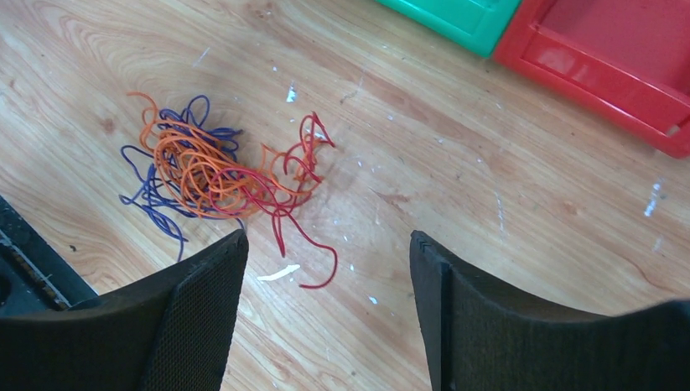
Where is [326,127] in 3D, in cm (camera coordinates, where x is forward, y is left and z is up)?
(27.4, 1.4, 5.2)

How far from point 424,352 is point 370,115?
0.169 meters

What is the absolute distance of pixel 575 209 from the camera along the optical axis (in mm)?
229

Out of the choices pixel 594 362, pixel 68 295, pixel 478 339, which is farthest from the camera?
pixel 68 295

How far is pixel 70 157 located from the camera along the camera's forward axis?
323mm

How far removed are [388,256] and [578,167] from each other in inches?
5.39

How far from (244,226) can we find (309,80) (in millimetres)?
125

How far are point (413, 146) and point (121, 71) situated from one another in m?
0.273

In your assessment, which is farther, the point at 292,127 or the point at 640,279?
the point at 292,127

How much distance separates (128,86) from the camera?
1.049 feet

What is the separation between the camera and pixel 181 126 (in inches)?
10.23

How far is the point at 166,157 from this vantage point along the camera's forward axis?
0.262 m

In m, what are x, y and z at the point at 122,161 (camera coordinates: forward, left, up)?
(0.310, 0.193, 0.030)

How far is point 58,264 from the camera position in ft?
1.056

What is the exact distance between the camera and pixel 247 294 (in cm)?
26.9

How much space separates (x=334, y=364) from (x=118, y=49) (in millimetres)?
333

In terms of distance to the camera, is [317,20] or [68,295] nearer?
[317,20]

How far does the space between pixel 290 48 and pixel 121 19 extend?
0.178 meters

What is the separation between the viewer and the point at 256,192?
0.271 meters

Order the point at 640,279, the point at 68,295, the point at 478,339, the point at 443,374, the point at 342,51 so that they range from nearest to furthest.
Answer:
the point at 478,339, the point at 443,374, the point at 640,279, the point at 342,51, the point at 68,295

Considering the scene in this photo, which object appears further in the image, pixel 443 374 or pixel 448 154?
pixel 448 154

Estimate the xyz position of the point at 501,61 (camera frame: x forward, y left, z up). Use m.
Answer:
(0.224, -0.098, 0.084)

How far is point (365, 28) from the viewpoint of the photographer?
0.912 feet
